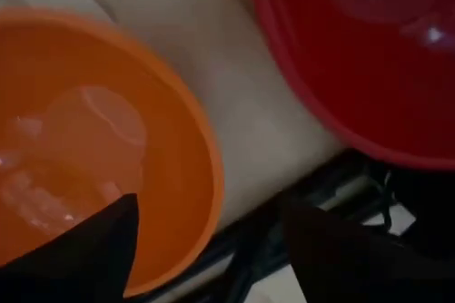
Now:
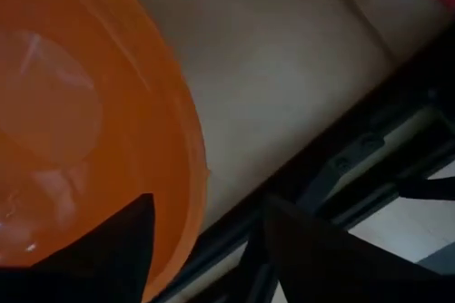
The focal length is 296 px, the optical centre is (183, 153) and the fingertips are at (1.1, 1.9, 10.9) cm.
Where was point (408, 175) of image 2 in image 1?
[351, 219]
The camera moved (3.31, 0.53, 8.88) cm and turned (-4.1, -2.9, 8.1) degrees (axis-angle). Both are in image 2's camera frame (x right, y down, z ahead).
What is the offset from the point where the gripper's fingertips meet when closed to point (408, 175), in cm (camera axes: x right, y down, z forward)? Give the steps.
Same point in image 1: (351, 219)
Lens distortion: small
Without the rotation = (351, 219) rotated by (4.1, 2.9, -8.1) degrees = (376, 173)
Shift in x = 376 − 408 = -32 px
Pixels from centre = 376 − 183 = 193 px
Depth = (focal length × move right − pixels from centre × move ahead) ÷ shift = (296 × 3.31 − 193 × 8.88) ÷ (-32) = (979.76 − 1713.84) ÷ (-32) = -734.08 ÷ (-32) = 22.9 cm
Right of the camera ≈ 17.7 cm
Down from the camera ≈ 1.8 cm
From the fingertips = (right, down, depth) − fingertips = (17.7, 1.8, 22.9) − (1.1, 1.9, 10.9) = (16.6, -0.1, 12.0) cm
Between the fingers? no
